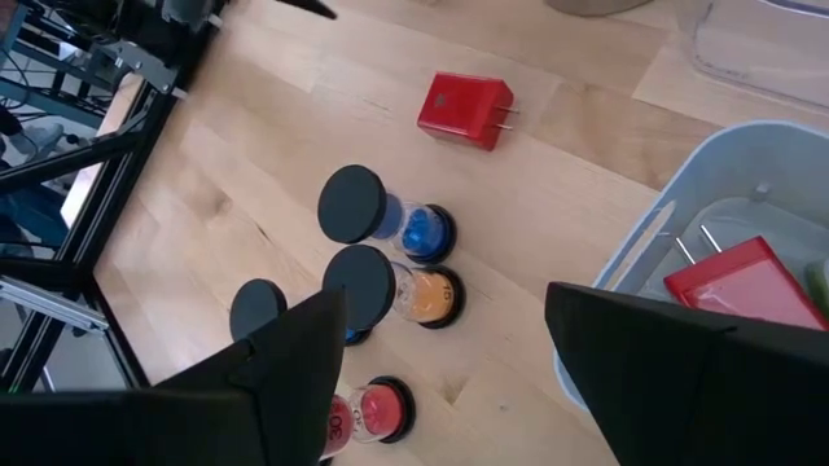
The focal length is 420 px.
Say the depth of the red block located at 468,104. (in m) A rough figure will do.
approximately 0.30 m
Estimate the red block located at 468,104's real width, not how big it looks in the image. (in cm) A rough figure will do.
approximately 6 cm
